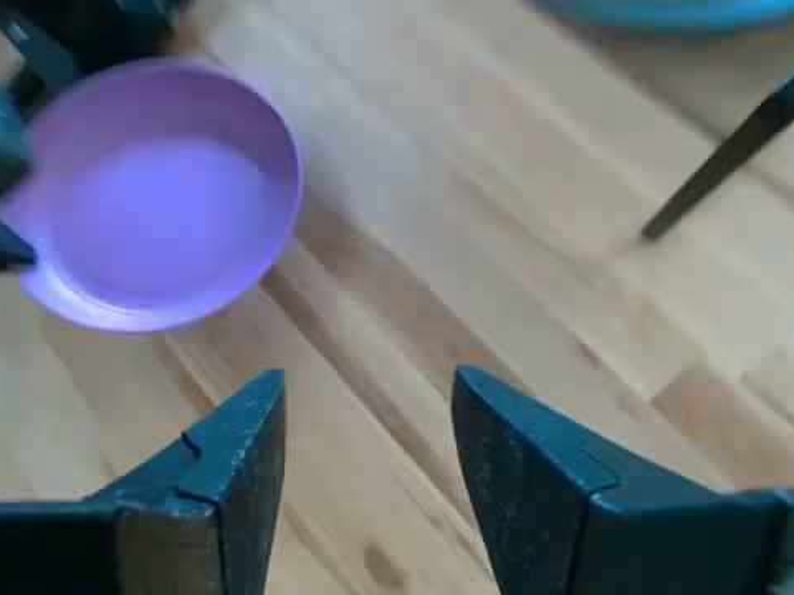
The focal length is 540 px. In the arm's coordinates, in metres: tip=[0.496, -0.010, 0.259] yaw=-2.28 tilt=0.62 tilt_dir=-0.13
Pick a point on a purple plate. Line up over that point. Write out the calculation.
Purple plate: pixel (154, 205)
Where the gripper would land: (482, 381)
Error right in the image ≈ -0.204 m
Error up in the image ≈ 0.118 m
Image right, in the arm's axes = (cos(yaw), sin(yaw)) = (cos(-2.28), sin(-2.28)) = (-0.651, -0.759)
Image up, in the arm's axes = (-sin(yaw), cos(yaw)) = (0.759, -0.651)
Move = error right × image right + error up × image up = -0.204 × (-0.651, -0.759) + 0.118 × (0.759, -0.651) = (0.222, 0.078) m
Target = tip + move = (0.496, -0.010) + (0.222, 0.078) = (0.718, 0.068) m
Distance to move = √(0.222² + 0.078²) = 0.235 m
Already lined up (within 0.02 m)? 0.235 ≥ 0.02, so no
